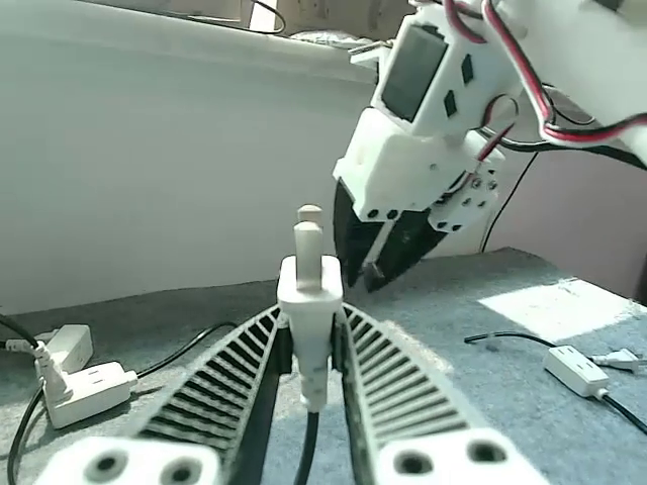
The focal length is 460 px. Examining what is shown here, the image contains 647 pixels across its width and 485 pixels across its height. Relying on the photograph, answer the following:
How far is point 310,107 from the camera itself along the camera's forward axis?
0.492 m

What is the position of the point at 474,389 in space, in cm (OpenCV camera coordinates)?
(12.6, 12.2, 38.2)

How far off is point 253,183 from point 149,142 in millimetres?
113

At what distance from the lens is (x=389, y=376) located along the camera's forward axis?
98 millimetres

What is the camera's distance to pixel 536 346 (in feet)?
1.521

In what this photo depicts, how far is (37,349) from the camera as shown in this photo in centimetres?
28.0

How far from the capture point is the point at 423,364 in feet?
0.321

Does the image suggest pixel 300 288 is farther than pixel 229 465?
Yes

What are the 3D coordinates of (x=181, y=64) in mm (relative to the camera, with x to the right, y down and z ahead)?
(-127, -160, 408)

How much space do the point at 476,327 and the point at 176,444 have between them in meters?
0.452

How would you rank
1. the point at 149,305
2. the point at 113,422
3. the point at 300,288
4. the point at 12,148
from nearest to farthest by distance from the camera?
the point at 300,288, the point at 113,422, the point at 12,148, the point at 149,305

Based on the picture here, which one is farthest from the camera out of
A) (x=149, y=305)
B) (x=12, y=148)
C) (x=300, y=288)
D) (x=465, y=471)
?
(x=149, y=305)

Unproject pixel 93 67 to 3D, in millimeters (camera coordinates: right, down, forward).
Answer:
(-188, -144, 375)

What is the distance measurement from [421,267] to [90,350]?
0.415 metres

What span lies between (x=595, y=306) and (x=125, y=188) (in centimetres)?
55.9

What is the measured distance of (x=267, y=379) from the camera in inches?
4.14

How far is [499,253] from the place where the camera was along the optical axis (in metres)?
0.720

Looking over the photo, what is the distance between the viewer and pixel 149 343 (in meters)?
0.387

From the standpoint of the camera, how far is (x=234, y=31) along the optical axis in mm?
385

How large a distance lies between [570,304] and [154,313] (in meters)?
0.486

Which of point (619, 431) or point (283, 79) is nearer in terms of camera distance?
point (619, 431)

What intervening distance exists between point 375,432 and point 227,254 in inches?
17.30

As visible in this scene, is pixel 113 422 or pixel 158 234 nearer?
pixel 113 422
